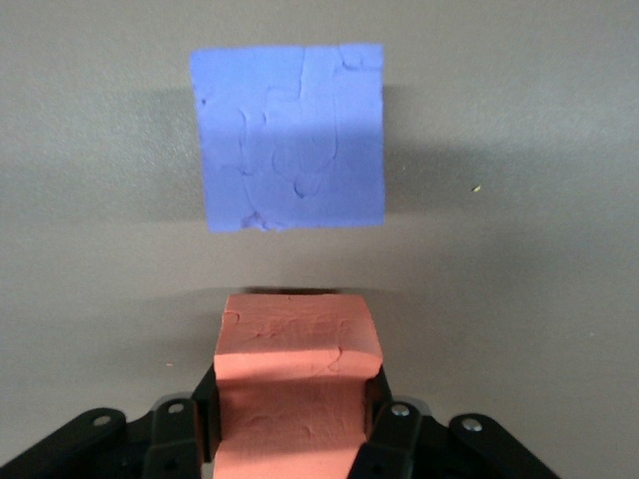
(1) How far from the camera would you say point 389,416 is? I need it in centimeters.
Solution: About 11.3 centimeters
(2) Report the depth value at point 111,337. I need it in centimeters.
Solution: About 19.6 centimeters
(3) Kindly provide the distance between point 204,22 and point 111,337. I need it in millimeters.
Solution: About 158 millimeters
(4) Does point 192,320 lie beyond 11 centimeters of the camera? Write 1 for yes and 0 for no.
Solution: 1
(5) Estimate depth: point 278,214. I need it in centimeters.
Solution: About 13.0 centimeters
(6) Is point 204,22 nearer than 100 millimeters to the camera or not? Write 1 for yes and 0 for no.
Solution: 0
